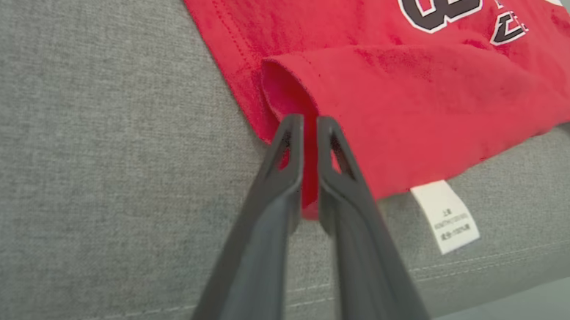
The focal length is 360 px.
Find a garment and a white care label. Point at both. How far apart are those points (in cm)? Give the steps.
Garment: at (377, 22), depth ~ 20.2 cm
White care label: at (449, 216), depth ~ 16.4 cm
Difference in the image plane ~ 10.2 cm
Depth difference = 20.2 - 16.4 = 3.8 cm
Distance = sqrt(difference in the image plane**2 + depth difference**2) = sqrt(10.2**2 + 3.8**2) = 10.9 cm
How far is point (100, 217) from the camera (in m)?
0.113
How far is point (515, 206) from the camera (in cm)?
23.2
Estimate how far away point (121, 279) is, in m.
0.113
